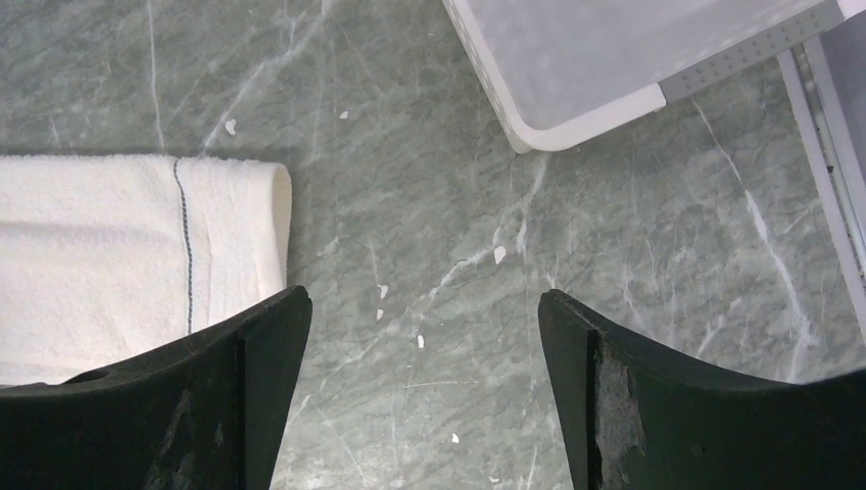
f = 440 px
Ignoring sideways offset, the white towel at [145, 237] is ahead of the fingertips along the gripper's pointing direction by 11.1 centimetres.
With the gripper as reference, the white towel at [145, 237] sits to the left.
